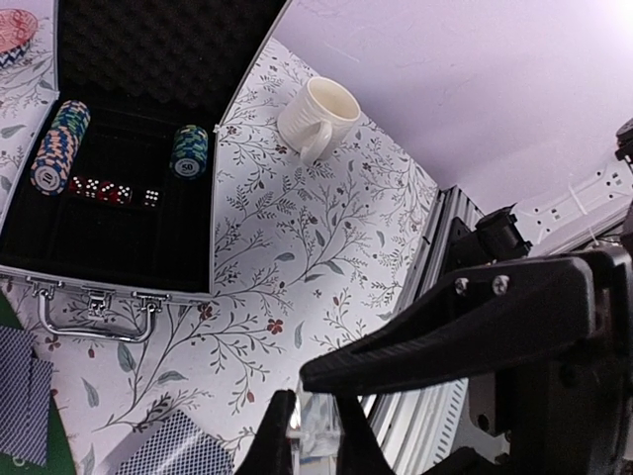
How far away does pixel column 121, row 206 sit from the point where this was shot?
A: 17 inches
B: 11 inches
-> B
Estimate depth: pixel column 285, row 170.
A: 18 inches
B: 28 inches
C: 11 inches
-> A
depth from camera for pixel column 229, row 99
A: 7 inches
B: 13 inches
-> B
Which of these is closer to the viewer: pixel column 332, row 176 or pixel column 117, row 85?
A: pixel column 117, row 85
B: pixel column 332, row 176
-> A
